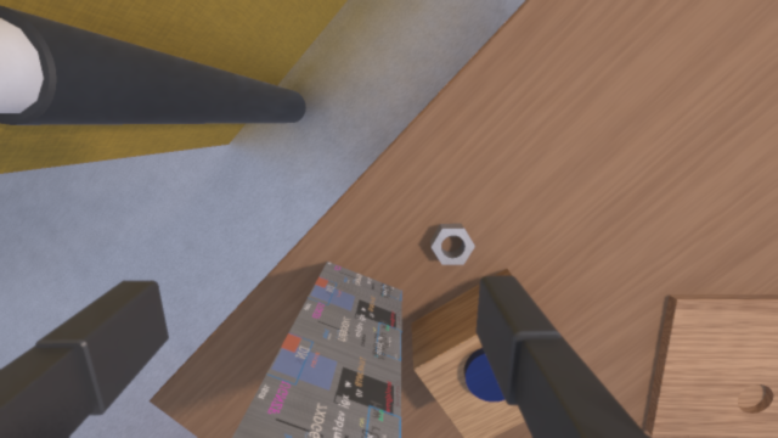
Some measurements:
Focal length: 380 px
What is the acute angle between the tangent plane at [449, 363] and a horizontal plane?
around 0°
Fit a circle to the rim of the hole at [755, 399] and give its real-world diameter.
around 32mm
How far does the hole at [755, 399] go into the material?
around 8mm
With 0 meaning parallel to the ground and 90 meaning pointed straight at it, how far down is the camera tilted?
around 76°
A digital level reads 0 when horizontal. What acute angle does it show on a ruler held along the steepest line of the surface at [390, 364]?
around 90°
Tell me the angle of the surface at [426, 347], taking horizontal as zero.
around 90°
